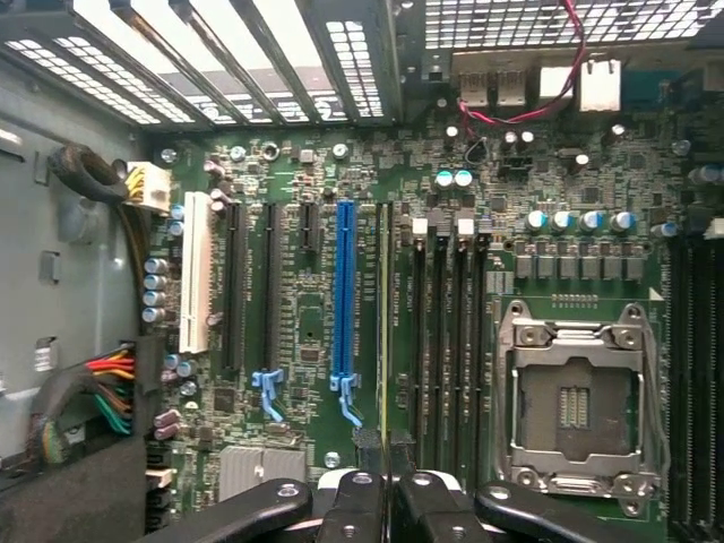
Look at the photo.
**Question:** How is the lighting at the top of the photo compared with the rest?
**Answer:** The top is very bright, with light coming through the slots and mesh of the case, while the rest is more evenly lit.

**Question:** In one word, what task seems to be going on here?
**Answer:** Assembly

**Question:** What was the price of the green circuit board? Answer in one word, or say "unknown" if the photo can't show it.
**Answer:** Unknown

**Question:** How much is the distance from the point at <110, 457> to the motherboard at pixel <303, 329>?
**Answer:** 10.8 cm

